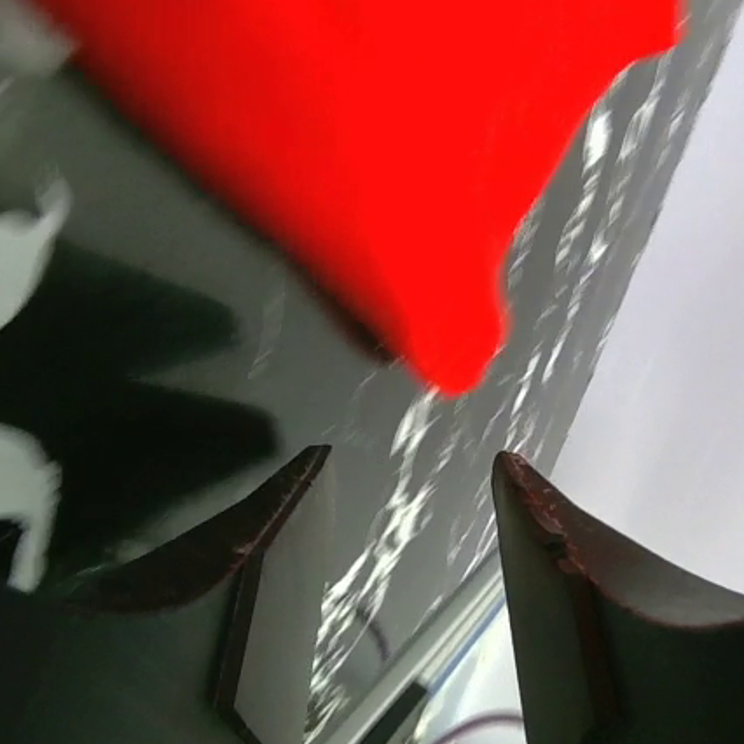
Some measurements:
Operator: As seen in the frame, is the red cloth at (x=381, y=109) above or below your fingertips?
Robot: Above.
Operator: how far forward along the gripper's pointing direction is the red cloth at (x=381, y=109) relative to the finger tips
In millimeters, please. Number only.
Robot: 26
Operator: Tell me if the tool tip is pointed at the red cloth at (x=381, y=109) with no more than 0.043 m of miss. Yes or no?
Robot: No.
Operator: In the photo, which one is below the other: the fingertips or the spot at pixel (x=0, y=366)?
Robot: The fingertips.
